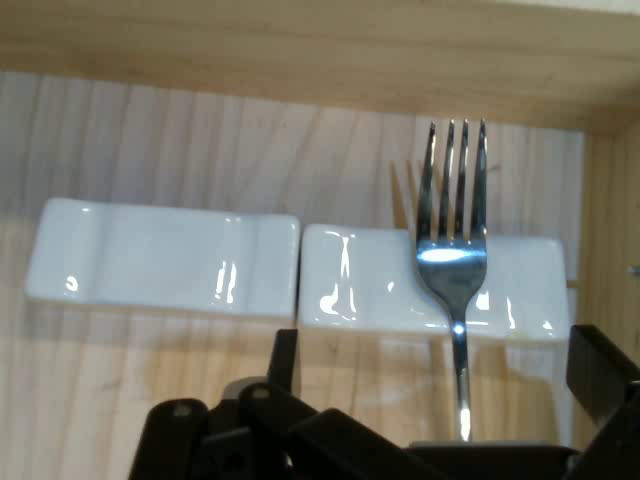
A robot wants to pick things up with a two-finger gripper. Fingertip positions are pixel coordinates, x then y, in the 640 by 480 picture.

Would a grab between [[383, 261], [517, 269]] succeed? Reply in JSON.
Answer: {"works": true}

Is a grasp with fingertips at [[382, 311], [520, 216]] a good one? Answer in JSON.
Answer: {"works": false, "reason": "slips"}

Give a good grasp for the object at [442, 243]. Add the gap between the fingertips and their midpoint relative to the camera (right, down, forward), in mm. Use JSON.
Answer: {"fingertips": [[364, 261], [538, 246]], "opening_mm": 68, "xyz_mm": [51, 6, 236]}

